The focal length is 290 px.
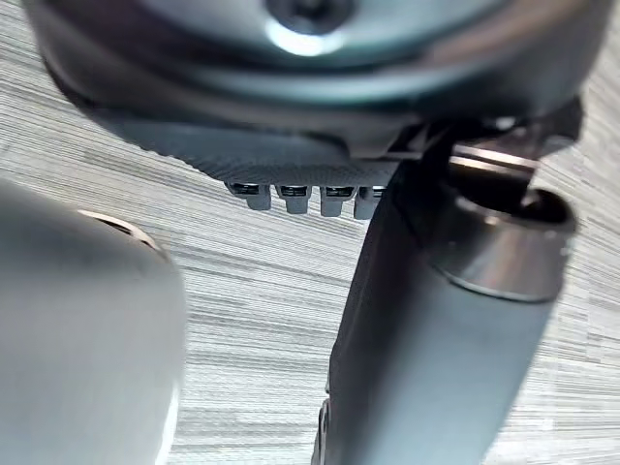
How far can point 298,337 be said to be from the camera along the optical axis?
2.170 ft

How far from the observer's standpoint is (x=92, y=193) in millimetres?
523

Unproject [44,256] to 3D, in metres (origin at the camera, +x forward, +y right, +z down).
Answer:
(0.133, -0.129, 0.004)

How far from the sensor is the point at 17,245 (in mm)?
123

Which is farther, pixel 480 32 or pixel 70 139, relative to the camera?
pixel 70 139

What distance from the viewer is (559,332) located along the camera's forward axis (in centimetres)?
99.0

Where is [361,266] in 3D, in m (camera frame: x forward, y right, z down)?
(0.067, 0.009, 0.004)

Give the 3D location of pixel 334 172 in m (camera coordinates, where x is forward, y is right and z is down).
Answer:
(0.064, 0.003, -0.016)

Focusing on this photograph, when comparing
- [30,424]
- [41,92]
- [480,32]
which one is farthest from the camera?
[41,92]

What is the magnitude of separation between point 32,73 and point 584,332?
5.509 feet

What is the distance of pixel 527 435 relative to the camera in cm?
91.5

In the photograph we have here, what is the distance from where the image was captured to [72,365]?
0.138 meters

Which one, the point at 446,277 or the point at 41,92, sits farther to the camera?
the point at 41,92

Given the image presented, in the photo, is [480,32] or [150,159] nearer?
[480,32]

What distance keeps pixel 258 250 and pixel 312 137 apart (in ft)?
1.957

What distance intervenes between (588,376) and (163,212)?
4.823ft

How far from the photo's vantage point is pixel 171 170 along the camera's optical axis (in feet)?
1.874

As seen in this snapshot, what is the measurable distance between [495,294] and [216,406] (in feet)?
2.232

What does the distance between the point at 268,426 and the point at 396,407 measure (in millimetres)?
694

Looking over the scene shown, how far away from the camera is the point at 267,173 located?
0.229 ft

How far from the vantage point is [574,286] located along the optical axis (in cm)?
103.5

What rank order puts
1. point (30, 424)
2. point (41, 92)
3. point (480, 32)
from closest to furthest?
1. point (480, 32)
2. point (30, 424)
3. point (41, 92)

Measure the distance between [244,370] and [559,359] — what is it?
41.37 inches
